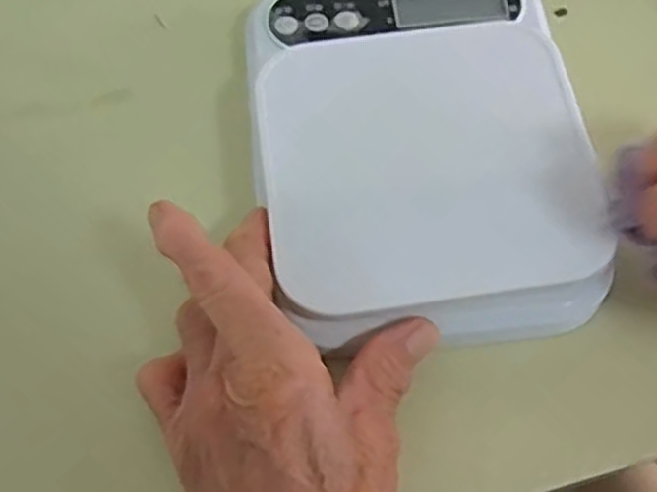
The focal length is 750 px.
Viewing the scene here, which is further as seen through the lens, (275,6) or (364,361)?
(275,6)

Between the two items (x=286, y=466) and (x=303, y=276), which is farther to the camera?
(x=303, y=276)

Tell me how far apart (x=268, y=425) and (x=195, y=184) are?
0.516 ft

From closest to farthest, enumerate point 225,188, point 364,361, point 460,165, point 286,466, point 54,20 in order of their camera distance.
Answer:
point 286,466 → point 364,361 → point 460,165 → point 225,188 → point 54,20

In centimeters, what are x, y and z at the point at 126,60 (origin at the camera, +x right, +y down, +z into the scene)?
(-10.0, -9.2, 39.4)

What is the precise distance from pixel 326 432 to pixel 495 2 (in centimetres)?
23.8

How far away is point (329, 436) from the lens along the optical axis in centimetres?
24.0

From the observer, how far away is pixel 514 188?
307 mm

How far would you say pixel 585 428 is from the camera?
29.6cm

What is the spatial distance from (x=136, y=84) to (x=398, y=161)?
5.89 inches

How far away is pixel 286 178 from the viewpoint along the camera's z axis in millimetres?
314

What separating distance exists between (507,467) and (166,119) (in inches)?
9.00

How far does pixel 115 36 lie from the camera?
0.40m

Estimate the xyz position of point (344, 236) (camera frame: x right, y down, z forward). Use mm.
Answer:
(7, -3, 306)

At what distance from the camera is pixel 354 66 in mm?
335

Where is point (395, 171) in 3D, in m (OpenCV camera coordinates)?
(0.028, -0.030, 0.316)

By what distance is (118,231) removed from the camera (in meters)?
0.35

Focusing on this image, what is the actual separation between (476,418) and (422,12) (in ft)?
0.65

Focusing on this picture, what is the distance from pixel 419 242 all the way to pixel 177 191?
0.397 ft

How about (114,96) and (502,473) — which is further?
(114,96)

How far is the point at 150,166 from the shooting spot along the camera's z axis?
367 millimetres

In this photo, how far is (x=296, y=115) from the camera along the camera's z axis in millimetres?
326

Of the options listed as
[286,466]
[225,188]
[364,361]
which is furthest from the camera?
[225,188]
